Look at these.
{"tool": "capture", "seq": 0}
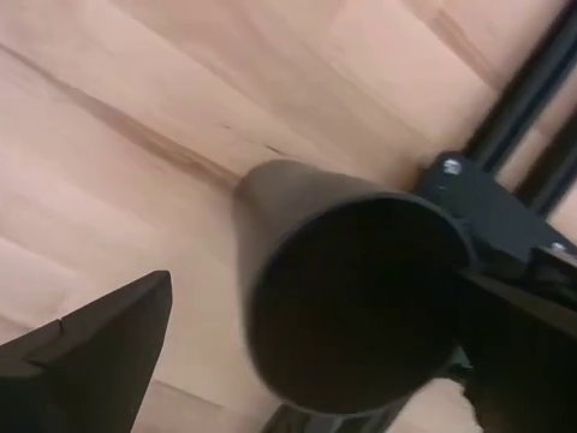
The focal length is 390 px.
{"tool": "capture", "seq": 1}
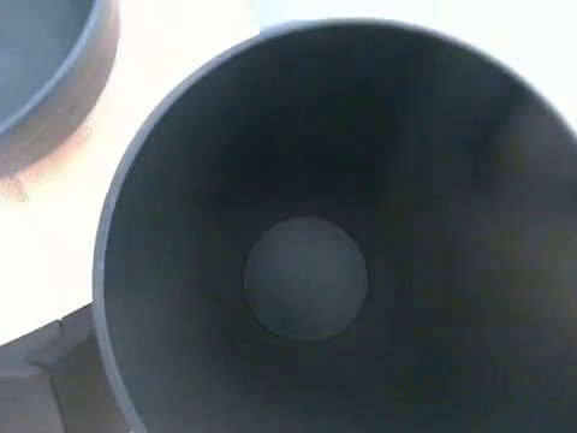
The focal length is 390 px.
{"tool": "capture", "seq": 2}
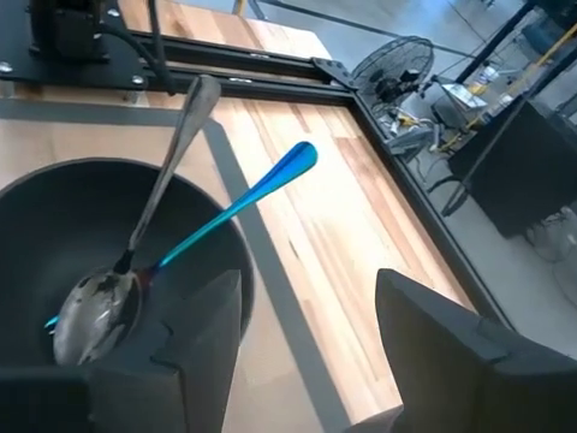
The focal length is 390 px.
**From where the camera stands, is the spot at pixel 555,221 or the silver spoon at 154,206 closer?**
the silver spoon at 154,206

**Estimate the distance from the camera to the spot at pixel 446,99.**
294.2 cm

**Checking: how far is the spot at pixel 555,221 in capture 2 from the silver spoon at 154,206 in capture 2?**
295.1 cm

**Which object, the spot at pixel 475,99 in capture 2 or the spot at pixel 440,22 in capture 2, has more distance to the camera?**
the spot at pixel 440,22 in capture 2

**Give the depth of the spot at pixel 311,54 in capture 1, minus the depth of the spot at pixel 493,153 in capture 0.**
-17.7 cm

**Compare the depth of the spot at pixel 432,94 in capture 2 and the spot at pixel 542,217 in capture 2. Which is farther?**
the spot at pixel 432,94 in capture 2

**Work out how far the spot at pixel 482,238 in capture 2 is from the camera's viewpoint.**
220.4 cm

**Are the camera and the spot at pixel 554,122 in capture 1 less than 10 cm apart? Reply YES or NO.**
YES

